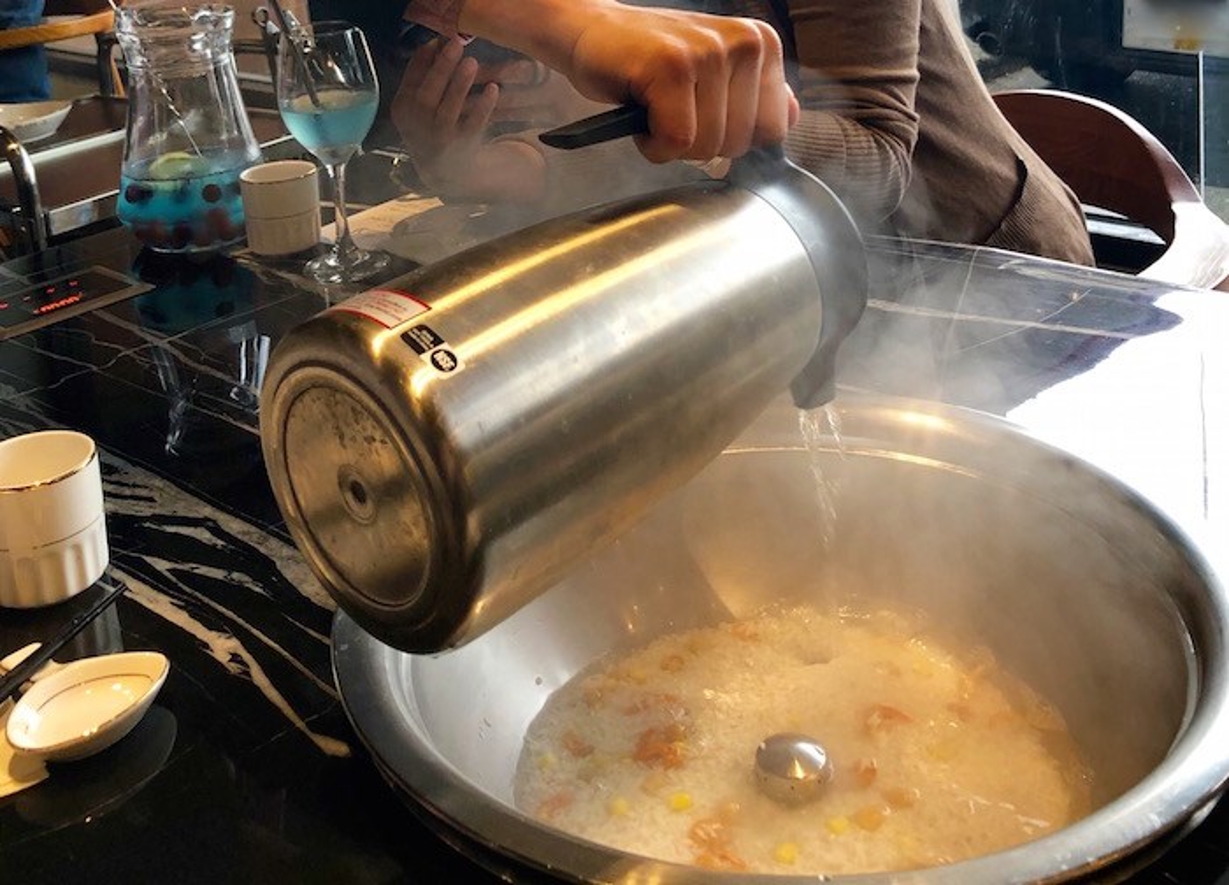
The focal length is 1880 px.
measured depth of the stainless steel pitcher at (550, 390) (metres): 0.8
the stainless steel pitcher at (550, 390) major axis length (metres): 0.3
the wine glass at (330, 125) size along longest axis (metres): 0.2
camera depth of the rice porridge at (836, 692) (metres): 1.0
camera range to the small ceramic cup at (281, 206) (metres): 1.3
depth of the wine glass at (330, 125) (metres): 1.3
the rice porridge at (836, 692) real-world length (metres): 0.3
